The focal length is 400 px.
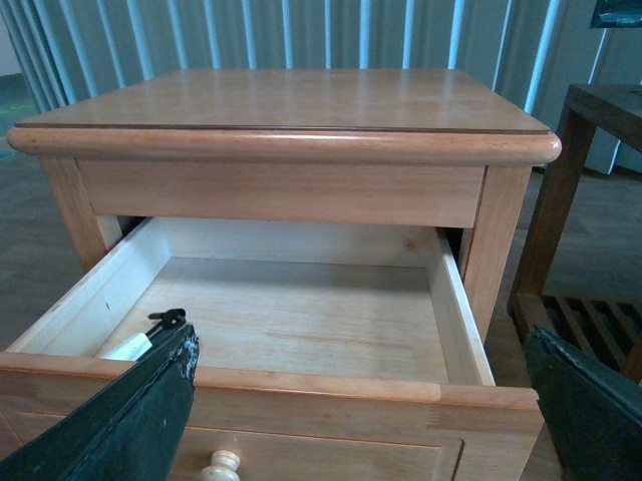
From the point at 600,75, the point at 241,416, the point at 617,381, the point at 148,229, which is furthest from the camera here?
the point at 600,75

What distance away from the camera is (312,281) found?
47.9 centimetres

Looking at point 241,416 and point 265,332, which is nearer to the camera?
point 241,416

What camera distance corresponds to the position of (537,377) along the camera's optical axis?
0.095 metres

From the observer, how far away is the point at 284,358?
37.7 centimetres

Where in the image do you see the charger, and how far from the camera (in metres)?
[133, 346], 0.339 metres

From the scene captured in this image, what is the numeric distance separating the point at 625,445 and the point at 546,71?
1642 millimetres

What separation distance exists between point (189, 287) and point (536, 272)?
67.1 centimetres

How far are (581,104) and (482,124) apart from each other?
0.375 metres

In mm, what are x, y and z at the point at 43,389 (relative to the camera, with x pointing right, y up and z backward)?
(-171, -89, -243)

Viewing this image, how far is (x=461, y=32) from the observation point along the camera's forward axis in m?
1.372

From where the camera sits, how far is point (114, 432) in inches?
2.61

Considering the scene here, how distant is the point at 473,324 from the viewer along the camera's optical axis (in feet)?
1.026

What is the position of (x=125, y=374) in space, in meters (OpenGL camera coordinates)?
(-0.039, -0.026, -0.079)

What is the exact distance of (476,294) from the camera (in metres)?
0.403

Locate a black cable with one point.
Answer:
(168,321)

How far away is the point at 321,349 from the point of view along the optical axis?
15.19 inches

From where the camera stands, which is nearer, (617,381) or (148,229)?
(617,381)

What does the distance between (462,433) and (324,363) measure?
166mm
